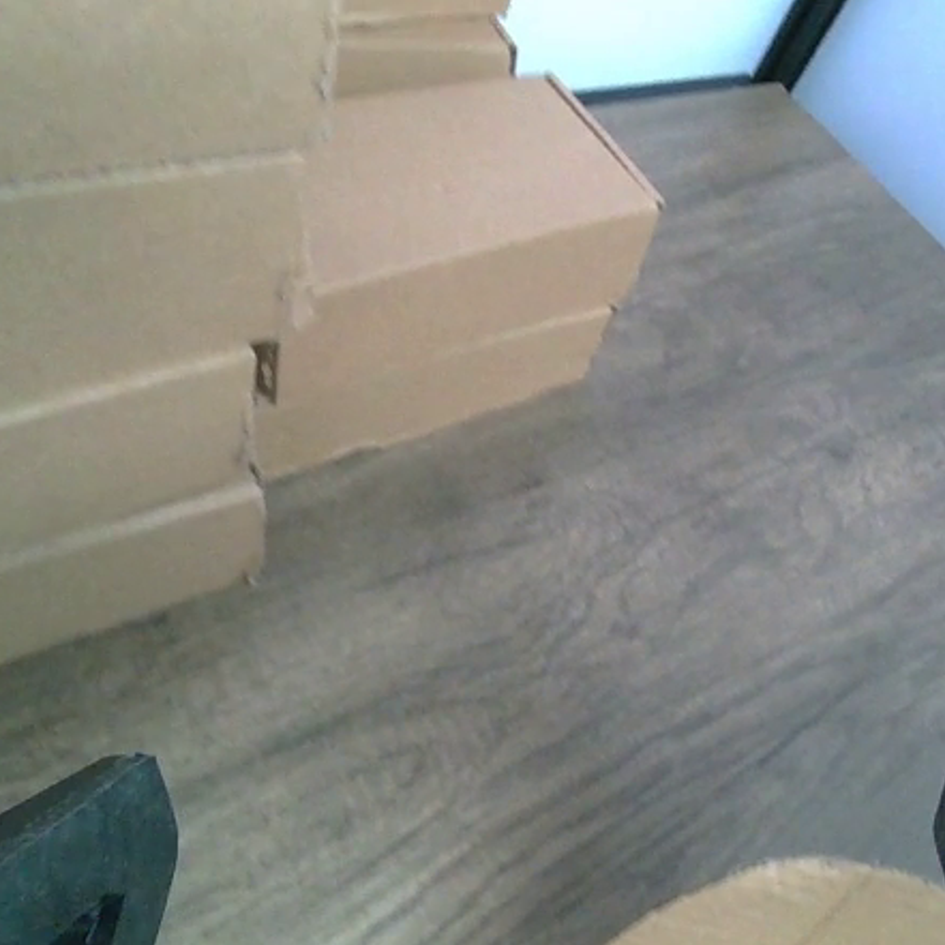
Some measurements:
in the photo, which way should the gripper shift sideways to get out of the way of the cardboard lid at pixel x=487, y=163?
Right.
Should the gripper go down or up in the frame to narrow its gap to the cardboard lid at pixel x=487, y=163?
Up.
